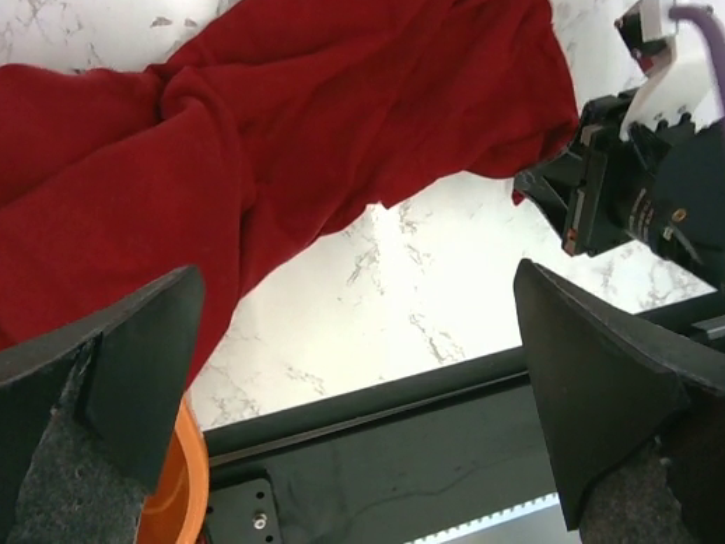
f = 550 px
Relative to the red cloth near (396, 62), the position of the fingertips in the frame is lower.
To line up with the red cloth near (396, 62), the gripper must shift right.
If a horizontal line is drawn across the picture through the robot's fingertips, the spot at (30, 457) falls below it.
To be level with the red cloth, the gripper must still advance 26.6 centimetres.
